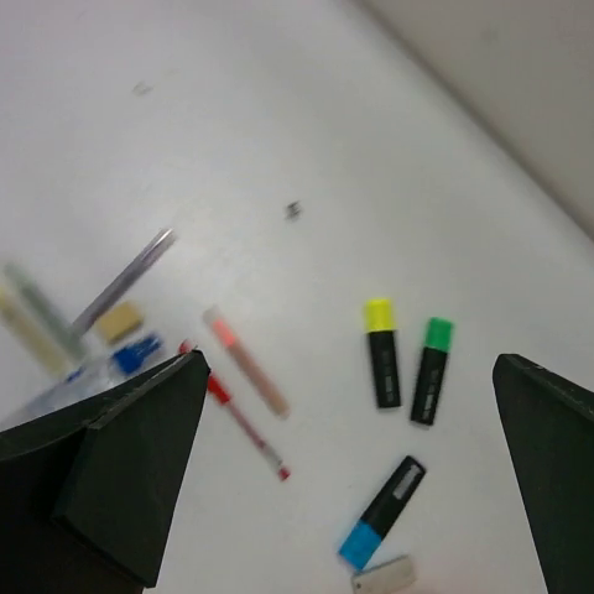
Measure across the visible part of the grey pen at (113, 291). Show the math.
True span ≈ 12.3 cm
Edge pixels: (74, 333), (172, 231)
Apparent span = √((172 − 74)² + (333 − 231)²) = 141 px
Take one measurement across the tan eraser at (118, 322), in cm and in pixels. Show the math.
True span ≈ 3.6 cm
Edge pixels: (100, 334), (137, 310)
Apparent span = √((137 − 100)² + (334 − 310)²) = 44 px
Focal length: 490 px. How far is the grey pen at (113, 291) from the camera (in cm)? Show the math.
Depth = focal length × true span / apparent span = 490 × 12.3 / 141 = 42.7 cm
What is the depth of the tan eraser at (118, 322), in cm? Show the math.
Depth = focal length × true span / apparent span = 490 × 3.6 / 44 = 40.1 cm
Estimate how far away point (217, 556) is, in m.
0.394
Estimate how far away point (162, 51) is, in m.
0.510
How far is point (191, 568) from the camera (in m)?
0.387
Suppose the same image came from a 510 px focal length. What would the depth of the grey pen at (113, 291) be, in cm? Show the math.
Depth = focal length × true span / apparent span = 510 × 12.3 / 141 = 44.5 cm
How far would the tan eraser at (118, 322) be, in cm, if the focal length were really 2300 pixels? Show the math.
Depth = focal length × true span / apparent span = 2300 × 3.6 / 44 = 188.2 cm
